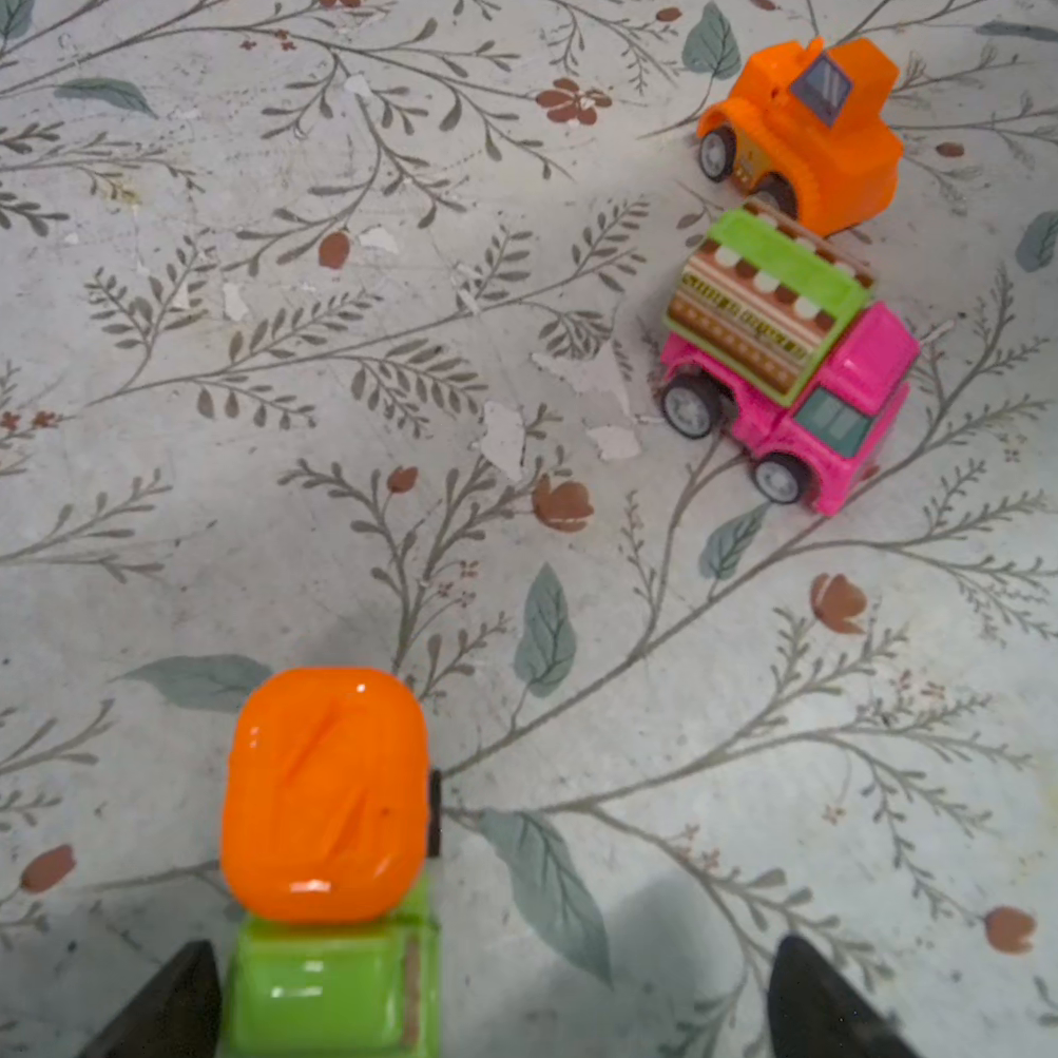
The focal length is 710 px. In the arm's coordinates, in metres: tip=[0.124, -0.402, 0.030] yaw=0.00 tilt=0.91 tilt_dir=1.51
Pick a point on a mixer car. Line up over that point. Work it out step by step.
Mixer car: pixel (326, 872)
Spot straight below the gripper: (478, 979)
Error right in the image ≈ -0.020 m
Error up in the image ≈ 0.013 m
Image right, in the arm's axes = (cos(yaw), sin(yaw)) = (cos(0.00), sin(0.00)) = (1.000, 0.000)
Image up, in the arm's axes = (-sin(yaw), cos(yaw)) = (0.000, 1.000)
Move = error right * image right + error up * image up = -0.020 * (1.000, 0.000) + 0.013 * (0.000, 1.000) = (-0.020, 0.013) m
Goal = tip + move = (0.124, -0.402) + (-0.020, 0.013) = (0.104, -0.389) m
Distance to move = sqrt((-0.020)^2 + 0.013^2) = 0.024 m
Lined up before moving (within 0.02 m)? 0.024 >= 0.02, so no
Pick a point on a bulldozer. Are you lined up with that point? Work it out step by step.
Bulldozer: pixel (806, 127)
Spot straight below the gripper: (478, 979)
Error right in the image ≈ 0.073 m
Error up in the image ≈ 0.158 m
Image right, in the arm's axes = (cos(yaw), sin(yaw)) = (cos(0.00), sin(0.00)) = (1.000, 0.000)
Image up, in the arm's axes = (-sin(yaw), cos(yaw)) = (0.000, 1.000)
Move = error right * image right + error up * image up = 0.073 * (1.000, 0.000) + 0.158 * (0.000, 1.000) = (0.073, 0.158) m
Goal = tip + move = (0.124, -0.402) + (0.073, 0.158) = (0.197, -0.244) m
Distance to move = sqrt(0.073^2 + 0.158^2) = 0.174 m
Lined up (within 0.02 m)? 0.174 >= 0.02, so no
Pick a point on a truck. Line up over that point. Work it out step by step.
Truck: pixel (789, 364)
Spot straight below the gripper: (478, 979)
Error right in the image ≈ 0.054 m
Error up in the image ≈ 0.091 m
Image right, in the arm's axes = (cos(yaw), sin(yaw)) = (cos(0.00), sin(0.00)) = (1.000, 0.000)
Image up, in the arm's axes = (-sin(yaw), cos(yaw)) = (0.000, 1.000)
Move = error right * image right + error up * image up = 0.054 * (1.000, 0.000) + 0.091 * (0.000, 1.000) = (0.054, 0.091) m
Goal = tip + move = (0.124, -0.402) + (0.054, 0.091) = (0.178, -0.311) m
Distance to move = sqrt(0.054^2 + 0.091^2) = 0.106 m
Lined up before moving (within 0.02 m)? 0.106 >= 0.02, so no
